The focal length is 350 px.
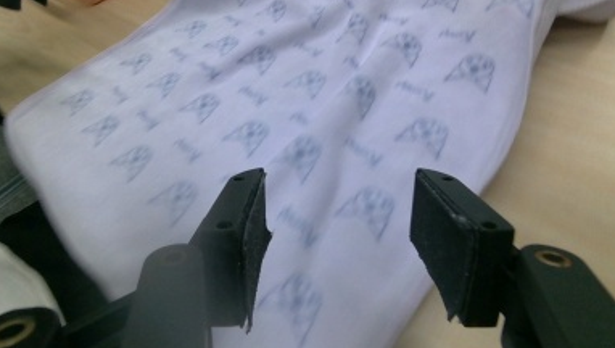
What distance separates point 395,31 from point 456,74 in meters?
0.067

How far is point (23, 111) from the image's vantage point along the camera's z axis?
0.292m

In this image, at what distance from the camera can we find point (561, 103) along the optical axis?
20.8cm

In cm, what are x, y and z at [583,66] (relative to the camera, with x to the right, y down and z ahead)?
(17.7, -6.9, 22.2)

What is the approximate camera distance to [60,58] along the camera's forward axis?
1.104 ft

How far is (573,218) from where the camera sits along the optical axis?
0.546 ft

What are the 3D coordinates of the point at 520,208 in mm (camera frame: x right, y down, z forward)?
(107, 17, 174)

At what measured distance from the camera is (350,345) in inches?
5.82

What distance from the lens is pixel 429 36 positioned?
264 mm

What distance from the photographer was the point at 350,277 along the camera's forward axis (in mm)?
165

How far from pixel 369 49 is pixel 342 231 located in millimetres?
155

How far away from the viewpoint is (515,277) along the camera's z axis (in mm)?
69

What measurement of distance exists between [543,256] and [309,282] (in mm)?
114

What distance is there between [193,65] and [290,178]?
15.2 cm

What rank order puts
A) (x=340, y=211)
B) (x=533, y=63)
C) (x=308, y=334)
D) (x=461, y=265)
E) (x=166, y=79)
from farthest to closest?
1. (x=166, y=79)
2. (x=533, y=63)
3. (x=340, y=211)
4. (x=308, y=334)
5. (x=461, y=265)

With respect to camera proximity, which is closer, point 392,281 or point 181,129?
point 392,281

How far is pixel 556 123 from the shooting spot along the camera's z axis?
200 mm

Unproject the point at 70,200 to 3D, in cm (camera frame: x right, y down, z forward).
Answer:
(-15.2, 1.7, 22.4)

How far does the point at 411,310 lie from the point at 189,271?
119 mm

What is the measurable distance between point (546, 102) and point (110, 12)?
41.8cm

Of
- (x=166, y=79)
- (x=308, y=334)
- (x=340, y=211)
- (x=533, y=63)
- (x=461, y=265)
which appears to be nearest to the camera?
(x=461, y=265)

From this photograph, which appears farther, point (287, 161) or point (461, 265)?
point (287, 161)

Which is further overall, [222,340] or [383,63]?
[383,63]
